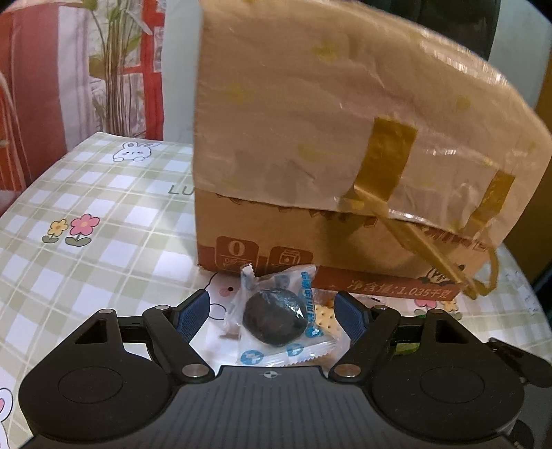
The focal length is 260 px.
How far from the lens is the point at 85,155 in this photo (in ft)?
1.164

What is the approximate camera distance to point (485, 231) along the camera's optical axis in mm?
169

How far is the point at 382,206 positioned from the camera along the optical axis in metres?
0.164

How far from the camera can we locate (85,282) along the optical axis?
197 mm

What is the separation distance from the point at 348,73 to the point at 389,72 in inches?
0.88

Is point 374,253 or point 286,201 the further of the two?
point 374,253

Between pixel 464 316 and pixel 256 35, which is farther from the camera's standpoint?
pixel 464 316

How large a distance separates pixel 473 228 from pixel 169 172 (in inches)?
14.71

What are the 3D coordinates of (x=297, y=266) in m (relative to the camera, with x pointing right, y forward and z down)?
(0.021, 0.210, 0.027)

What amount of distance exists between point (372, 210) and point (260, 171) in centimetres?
7.8

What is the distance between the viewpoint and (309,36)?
0.324 feet

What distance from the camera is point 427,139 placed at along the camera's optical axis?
0.129m

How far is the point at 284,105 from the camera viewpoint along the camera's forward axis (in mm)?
127

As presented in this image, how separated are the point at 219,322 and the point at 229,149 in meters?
0.136

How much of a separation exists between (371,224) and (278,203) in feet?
0.228

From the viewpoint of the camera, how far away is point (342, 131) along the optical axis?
0.438 feet

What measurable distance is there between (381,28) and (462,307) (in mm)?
307

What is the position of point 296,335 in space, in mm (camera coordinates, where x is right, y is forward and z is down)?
(17, 165, 69)

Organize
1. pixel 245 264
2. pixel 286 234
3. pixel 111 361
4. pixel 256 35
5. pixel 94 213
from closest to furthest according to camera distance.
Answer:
pixel 111 361 < pixel 256 35 < pixel 286 234 < pixel 245 264 < pixel 94 213

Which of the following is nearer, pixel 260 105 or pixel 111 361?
pixel 111 361

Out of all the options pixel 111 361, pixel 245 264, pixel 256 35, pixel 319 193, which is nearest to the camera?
pixel 111 361

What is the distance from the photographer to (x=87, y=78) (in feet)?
1.163

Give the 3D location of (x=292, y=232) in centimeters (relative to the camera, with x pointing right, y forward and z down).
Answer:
(1.5, 19.1, -0.1)
